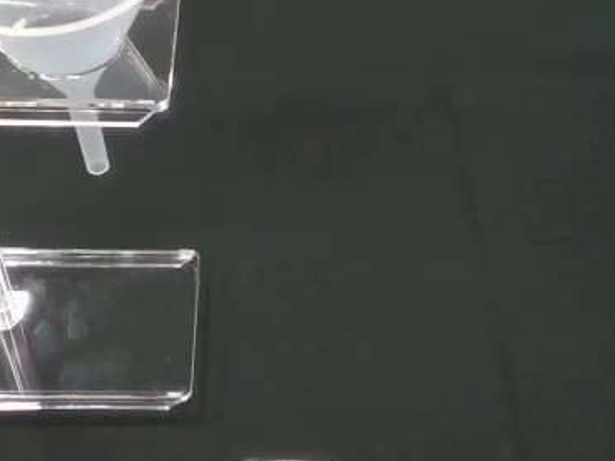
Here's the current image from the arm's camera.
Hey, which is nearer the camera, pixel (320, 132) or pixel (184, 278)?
Pixel (184, 278).
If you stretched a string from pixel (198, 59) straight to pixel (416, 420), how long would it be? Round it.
Around 12 in.
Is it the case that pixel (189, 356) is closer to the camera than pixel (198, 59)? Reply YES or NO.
YES.
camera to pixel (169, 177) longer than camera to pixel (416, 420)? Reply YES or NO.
YES.
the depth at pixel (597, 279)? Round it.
Around 22 in.
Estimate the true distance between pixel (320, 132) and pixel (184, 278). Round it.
Around 6 in.
